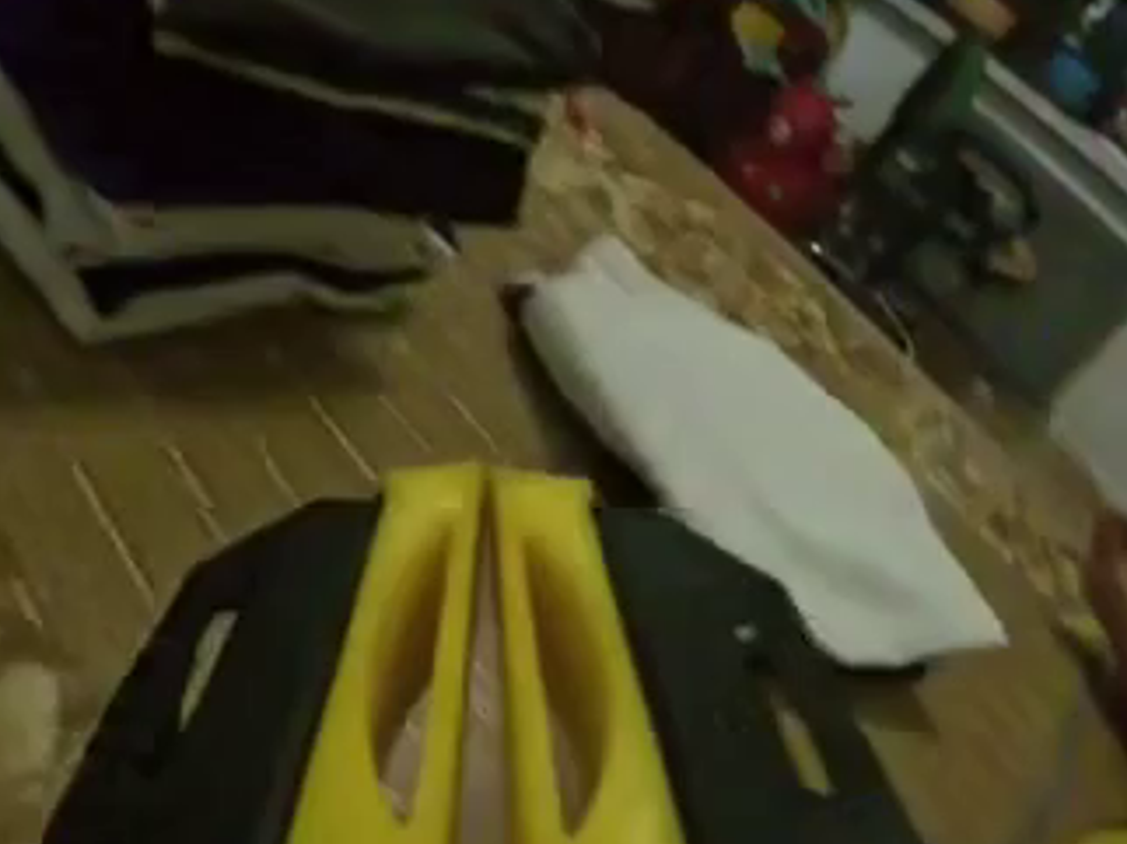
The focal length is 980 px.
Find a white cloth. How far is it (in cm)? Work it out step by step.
Pixel: (705, 407)
Edge pixels: (556, 278), (970, 649)
Span in pixels = √((970 - 556)² + (649 - 278)²) = 556 px
True span ≈ 43.7 cm
Distance from the camera = focal length · true span / span in pixels = 980 · 43.7 / 556 = 77.0 cm
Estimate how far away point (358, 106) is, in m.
0.52
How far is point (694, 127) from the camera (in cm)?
285.1
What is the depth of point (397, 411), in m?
0.65
